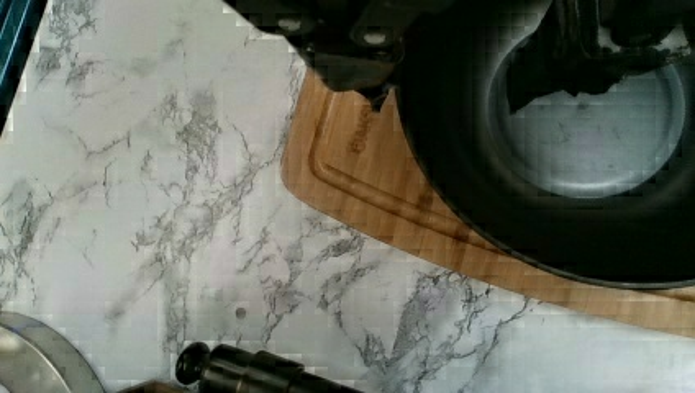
(1) Please determine whether the spot at pixel [612, 316] is closer to the camera than the spot at pixel [86, 117]. Reply YES or NO.
Solution: YES
(2) Depth reading at the spot at pixel [187, 169]?
Solution: 313 mm
(3) Now find how far the spot at pixel [86, 117] is from the spot at pixel [612, 316].
Solution: 331 mm
(4) From where this photo was taken, how far away is the spot at pixel [177, 308]?
Solution: 304 mm
(5) How far is the spot at pixel [176, 290] away from the spot at pixel [177, 308]?
Solution: 11 mm
(6) How far away does the spot at pixel [176, 290] sit from the point where this was shot?
Solution: 306 mm
(7) How far into the scene is the spot at pixel [33, 228], counting from the camera?
Solution: 336 mm
(8) The spot at pixel [87, 64] — depth?
Solution: 339 mm
